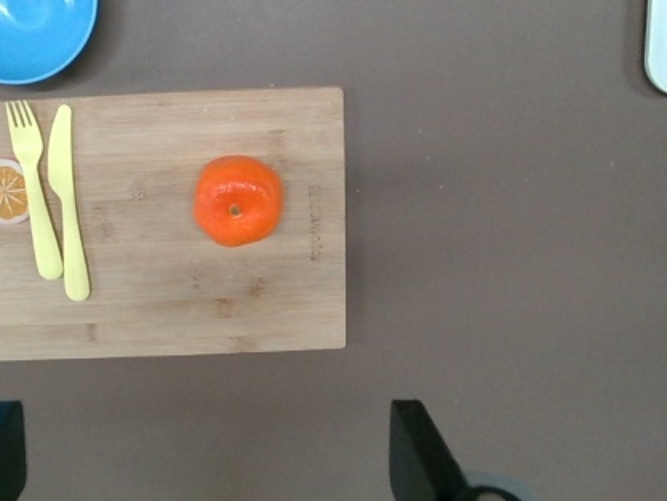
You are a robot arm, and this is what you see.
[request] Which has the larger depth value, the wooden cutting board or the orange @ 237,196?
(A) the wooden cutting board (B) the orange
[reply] (A)
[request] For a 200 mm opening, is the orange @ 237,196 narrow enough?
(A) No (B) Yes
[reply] (B)
